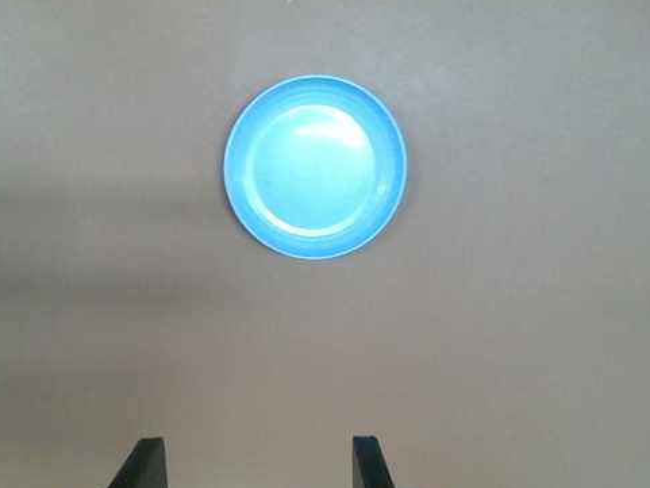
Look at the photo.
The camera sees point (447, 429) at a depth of 0.671 m.
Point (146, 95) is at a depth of 0.559 m.
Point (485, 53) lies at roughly 0.582 m from the camera.
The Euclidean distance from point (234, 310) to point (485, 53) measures 0.400 m.
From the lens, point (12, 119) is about 0.551 m away.
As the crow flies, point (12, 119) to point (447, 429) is 0.633 m.
